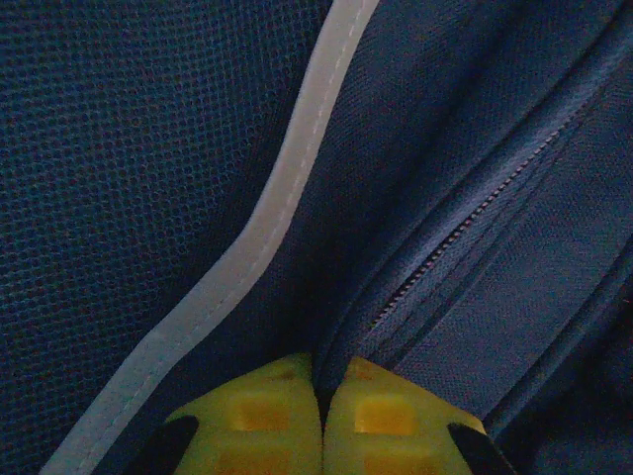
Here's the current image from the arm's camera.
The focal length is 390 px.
The zipper at <465, 233> appears at a camera distance of 7.6 cm.
Seen from the camera, the backpack at <119, 148> lies at a depth of 8.2 cm.
Relative to the camera, point <381, 71> sits at a depth of 9.3 cm.
Point <370, 35> is at a depth of 9.1 cm.
Point <220, 274> is at a depth of 8.1 cm.
The camera sees point <118, 61> at a depth of 8.1 cm.
The straight-line distance between the zipper at <465, 233> and the backpack at <119, 148> is 7.4 cm.
The real-world distance between point <118, 61> and point <381, 71> is approximately 5.9 cm.
